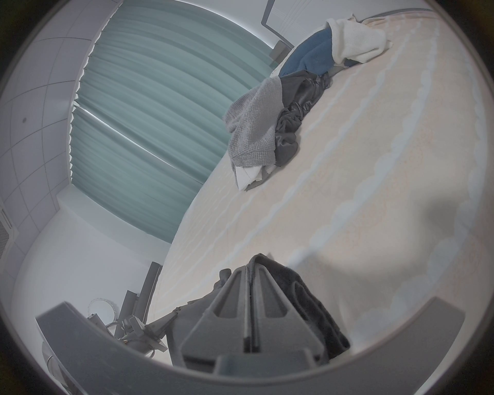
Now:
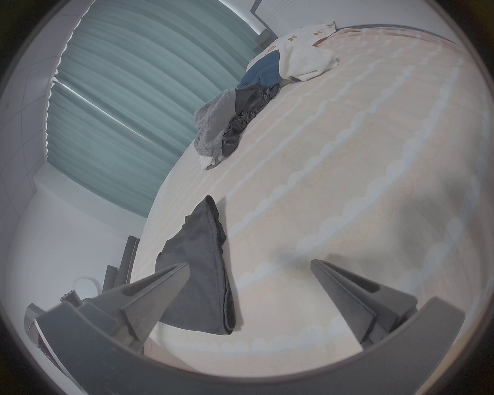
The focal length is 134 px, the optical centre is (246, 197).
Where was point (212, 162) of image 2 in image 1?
[258, 176]
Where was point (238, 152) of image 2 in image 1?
[306, 156]
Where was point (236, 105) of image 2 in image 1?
[283, 95]
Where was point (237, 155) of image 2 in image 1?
[306, 160]
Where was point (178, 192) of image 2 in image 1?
[204, 222]
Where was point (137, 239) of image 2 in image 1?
[160, 267]
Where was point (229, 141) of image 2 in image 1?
[286, 140]
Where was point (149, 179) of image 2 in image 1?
[173, 205]
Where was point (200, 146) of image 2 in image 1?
[240, 151]
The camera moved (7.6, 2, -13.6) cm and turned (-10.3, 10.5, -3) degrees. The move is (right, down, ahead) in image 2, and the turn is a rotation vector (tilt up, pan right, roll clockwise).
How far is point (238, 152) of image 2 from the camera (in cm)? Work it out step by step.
Same point in image 1: (306, 156)
Lens distortion: too large to triangulate
Depth by eye ≈ 31.2 cm
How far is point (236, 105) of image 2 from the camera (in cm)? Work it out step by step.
Same point in image 1: (283, 95)
Lens distortion: too large to triangulate
Depth by eye ≈ 33.2 cm
